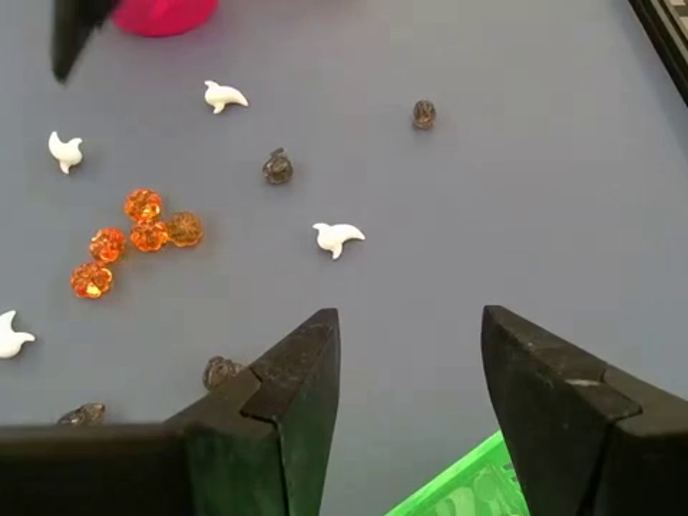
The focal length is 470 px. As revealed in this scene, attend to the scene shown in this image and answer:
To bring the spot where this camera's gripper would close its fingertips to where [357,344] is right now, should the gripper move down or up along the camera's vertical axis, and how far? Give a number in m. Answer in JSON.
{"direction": "down", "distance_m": 0.034}

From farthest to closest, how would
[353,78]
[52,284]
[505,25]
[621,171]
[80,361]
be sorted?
[505,25], [353,78], [621,171], [52,284], [80,361]

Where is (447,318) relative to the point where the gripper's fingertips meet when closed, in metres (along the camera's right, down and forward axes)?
(0.050, 0.019, 0.183)

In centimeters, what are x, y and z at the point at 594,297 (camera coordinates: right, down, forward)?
(16.4, 2.6, 29.9)

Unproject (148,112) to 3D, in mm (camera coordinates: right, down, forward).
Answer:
(-150, -112, 366)

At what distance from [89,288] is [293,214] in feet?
0.44

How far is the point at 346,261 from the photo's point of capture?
1.014 ft

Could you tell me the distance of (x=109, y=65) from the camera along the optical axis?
0.39 metres

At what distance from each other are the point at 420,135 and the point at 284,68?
12.9 centimetres

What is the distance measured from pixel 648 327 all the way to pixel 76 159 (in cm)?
40.4

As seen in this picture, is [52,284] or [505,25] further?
[505,25]

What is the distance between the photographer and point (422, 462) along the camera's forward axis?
0.836ft

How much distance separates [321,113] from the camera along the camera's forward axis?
367mm

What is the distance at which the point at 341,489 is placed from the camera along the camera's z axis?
24.9 centimetres

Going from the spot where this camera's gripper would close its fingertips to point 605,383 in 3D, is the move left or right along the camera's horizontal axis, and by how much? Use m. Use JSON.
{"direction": "right", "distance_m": 0.023}

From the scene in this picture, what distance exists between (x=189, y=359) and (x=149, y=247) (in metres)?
0.08

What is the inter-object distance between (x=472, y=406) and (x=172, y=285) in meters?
0.20

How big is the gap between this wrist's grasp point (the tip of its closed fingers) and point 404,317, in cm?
18.6

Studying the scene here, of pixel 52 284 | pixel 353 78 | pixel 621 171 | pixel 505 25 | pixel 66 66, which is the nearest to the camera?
pixel 66 66

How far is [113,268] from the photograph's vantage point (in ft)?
1.00

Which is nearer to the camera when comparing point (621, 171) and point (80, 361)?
point (80, 361)

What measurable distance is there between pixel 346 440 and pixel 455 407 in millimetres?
65

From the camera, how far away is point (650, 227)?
32.3 centimetres

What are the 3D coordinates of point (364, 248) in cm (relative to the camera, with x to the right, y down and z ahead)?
(1.4, -0.6, 31.4)

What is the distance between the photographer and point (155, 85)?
37.9cm

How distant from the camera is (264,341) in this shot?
285 mm

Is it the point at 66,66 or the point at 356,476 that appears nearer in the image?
the point at 66,66
